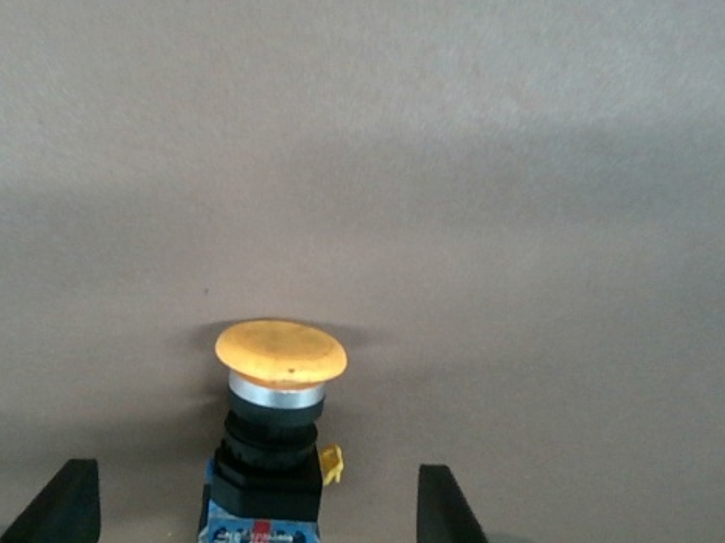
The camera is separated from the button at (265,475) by 17.4 centimetres.
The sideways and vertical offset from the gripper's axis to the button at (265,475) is 0.1 centimetres right and 0.4 centimetres up.
